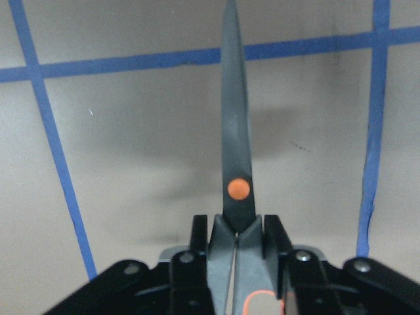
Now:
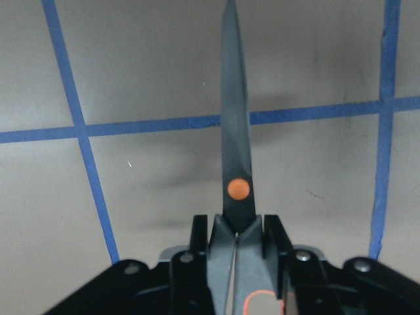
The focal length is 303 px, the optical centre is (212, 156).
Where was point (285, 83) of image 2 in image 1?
[266, 11]
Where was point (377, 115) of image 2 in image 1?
[370, 48]
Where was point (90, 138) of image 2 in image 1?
[44, 80]
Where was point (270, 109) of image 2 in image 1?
[249, 43]
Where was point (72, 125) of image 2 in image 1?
[24, 63]
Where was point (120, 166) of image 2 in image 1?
[80, 113]
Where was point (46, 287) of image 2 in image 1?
[2, 258]
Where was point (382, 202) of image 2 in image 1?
[375, 153]
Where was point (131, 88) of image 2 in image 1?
[90, 19]
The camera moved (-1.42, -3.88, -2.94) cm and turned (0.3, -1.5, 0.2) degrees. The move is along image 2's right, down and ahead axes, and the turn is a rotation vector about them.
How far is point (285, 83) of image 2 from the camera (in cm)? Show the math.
Same point in image 1: (266, 11)
Lens distortion: small
Without the rotation = (266, 11) rotated by (-0.3, 1.5, -0.2) degrees = (274, 12)
Parallax in y = 12 - 83 = -71 px
Pixels from centre = 12 - 156 = -144 px
Depth = (focal length * move down - pixels from centre * move ahead) / parallax = (303 * (-3.88) - (-144) * (-2.94)) / (-71) = (-1175.64 - 423.36) / (-71) = -1599 / (-71) = 22.5 cm
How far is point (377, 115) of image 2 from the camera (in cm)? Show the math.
Same point in image 1: (370, 48)
Lens distortion: small
Without the rotation = (370, 48) rotated by (-0.3, 1.5, -0.2) degrees = (380, 48)
Parallax in y = 48 - 115 = -67 px
Pixels from centre = 48 - 156 = -108 px
Depth = (focal length * move down - pixels from centre * move ahead) / parallax = (303 * (-3.88) - (-108) * (-2.94)) / (-67) = (-1175.64 - 317.52) / (-67) = -1493.16 / (-67) = 22.3 cm
